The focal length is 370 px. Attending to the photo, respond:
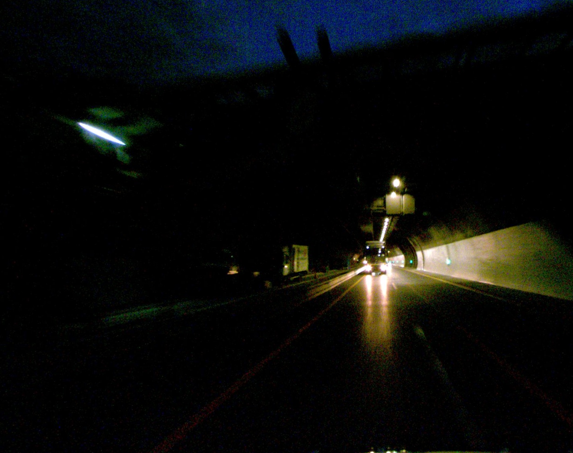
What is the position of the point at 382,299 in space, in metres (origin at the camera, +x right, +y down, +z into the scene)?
(3.85, 2.99, 14.70)

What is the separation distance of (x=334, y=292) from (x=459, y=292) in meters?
6.85

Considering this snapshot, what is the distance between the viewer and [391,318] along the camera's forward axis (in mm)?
10113

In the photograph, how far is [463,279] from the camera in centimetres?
2449

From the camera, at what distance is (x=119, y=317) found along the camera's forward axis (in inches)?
545

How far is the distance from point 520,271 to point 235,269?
542 inches

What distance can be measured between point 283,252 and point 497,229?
1547 cm

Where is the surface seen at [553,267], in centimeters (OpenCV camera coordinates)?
(967, 141, 1169)

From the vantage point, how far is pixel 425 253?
5004 cm

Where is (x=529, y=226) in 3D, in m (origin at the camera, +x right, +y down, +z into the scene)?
(9.90, -0.12, 13.55)

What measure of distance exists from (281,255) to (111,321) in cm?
1532

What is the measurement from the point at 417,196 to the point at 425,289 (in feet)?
35.4

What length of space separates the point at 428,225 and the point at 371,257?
32.2 ft

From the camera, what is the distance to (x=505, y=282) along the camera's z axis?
16438mm

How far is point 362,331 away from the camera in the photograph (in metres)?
8.35

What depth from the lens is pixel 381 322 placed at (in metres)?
9.55

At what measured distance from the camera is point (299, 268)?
3107 cm

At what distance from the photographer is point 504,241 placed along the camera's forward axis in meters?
16.9
